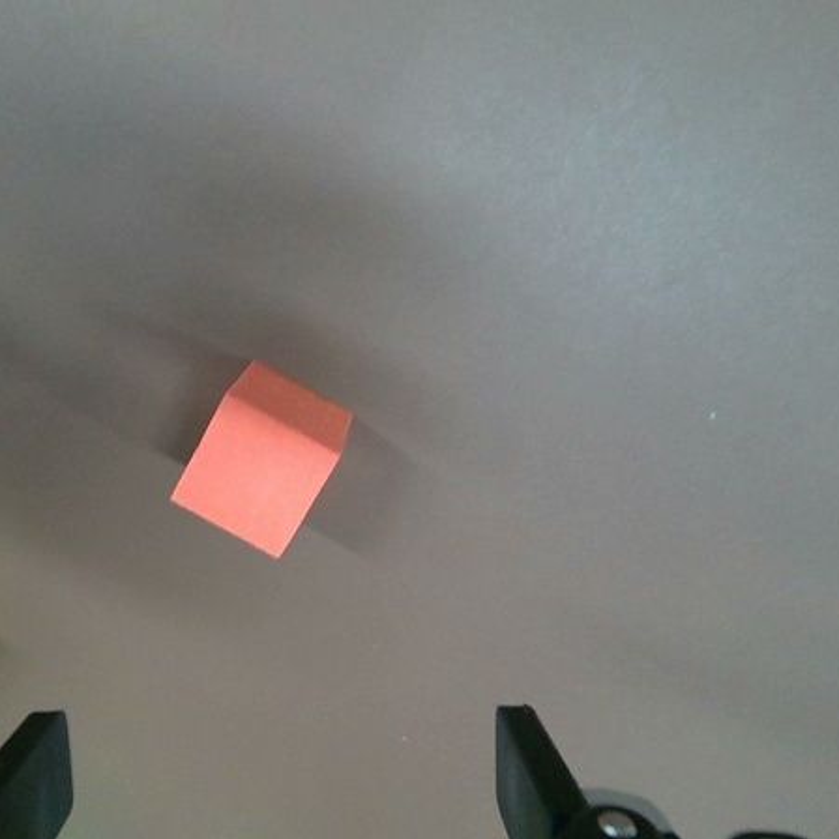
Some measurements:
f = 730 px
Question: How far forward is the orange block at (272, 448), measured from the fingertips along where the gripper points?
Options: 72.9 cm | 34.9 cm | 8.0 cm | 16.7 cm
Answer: 16.7 cm

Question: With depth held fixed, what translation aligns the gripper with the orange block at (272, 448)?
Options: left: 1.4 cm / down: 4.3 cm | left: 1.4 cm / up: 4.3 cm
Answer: left: 1.4 cm / up: 4.3 cm

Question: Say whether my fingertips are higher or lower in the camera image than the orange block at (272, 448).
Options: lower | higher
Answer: lower

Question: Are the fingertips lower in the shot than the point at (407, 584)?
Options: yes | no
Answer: yes

